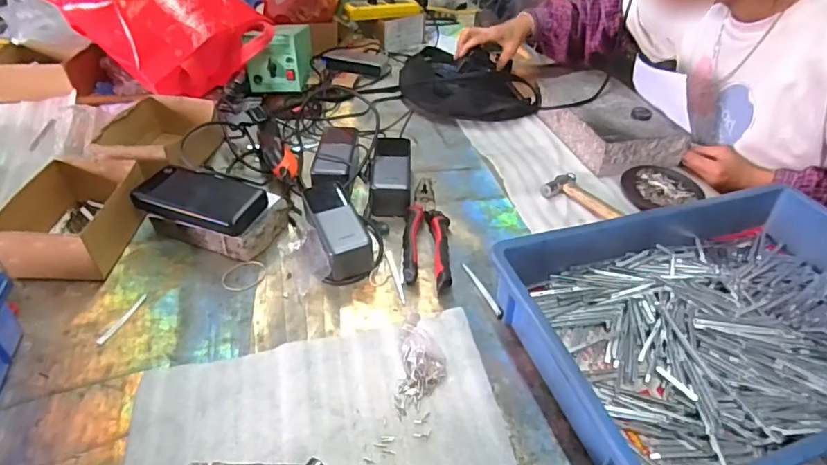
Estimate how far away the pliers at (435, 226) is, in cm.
67.5
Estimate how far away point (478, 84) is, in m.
0.971
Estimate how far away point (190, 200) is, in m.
0.629
